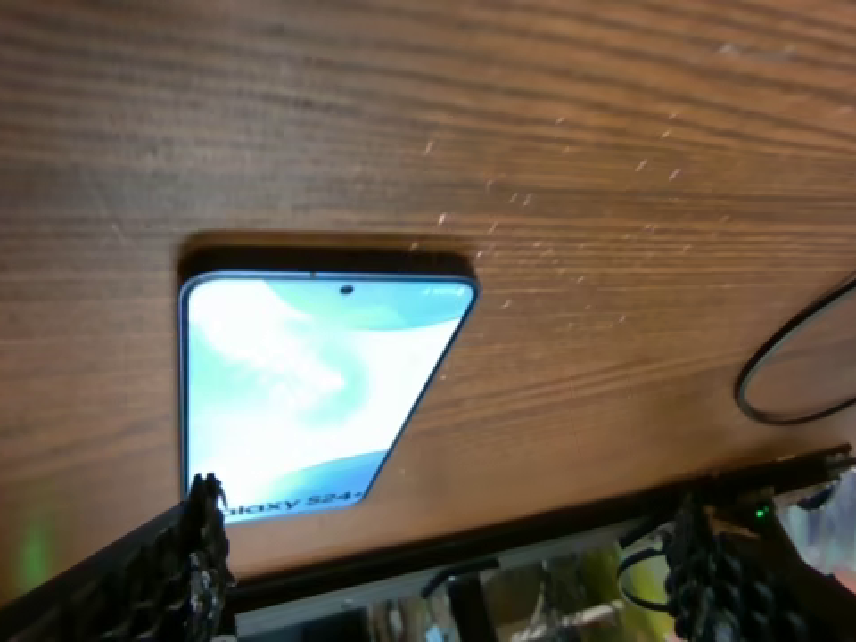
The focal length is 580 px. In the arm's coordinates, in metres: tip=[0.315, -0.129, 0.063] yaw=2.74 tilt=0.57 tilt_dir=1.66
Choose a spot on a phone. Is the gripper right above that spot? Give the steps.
Phone: at (321, 329)
Spot straight below the gripper: (364, 216)
Error right in the picture ≈ -0.016 m
Error up in the picture ≈ -0.031 m
Picture right, in the arm's axes = (cos(yaw), sin(yaw)) = (cos(2.74), sin(2.74)) = (-0.920, 0.391)
Picture up, in the arm's axes = (-sin(yaw), cos(yaw)) = (-0.391, -0.920)
Move = error right · picture right + error up · picture up = -0.016 · (-0.920, 0.391) + (-0.031) · (-0.391, -0.920) = (0.027, 0.022) m
Target = tip + move = (0.315, -0.129) + (0.027, 0.022) = (0.342, -0.107) m
Length of the move = √(0.027² + 0.022²) = 0.035 m
Lined up (within 0.02 m)? 0.035 ≥ 0.02, so no
